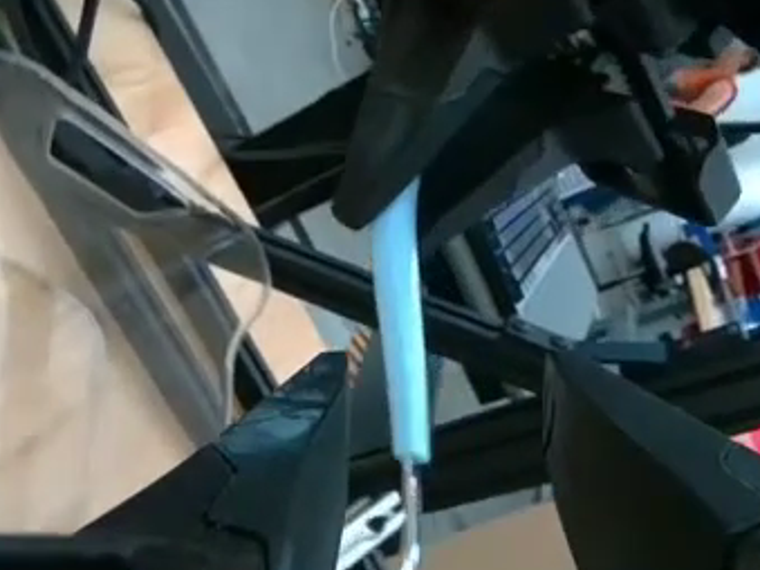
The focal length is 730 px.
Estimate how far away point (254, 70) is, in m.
2.363
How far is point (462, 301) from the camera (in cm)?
75.1
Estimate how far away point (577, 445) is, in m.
0.088
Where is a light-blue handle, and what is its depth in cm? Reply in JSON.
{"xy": [395, 227], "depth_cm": 18.4}
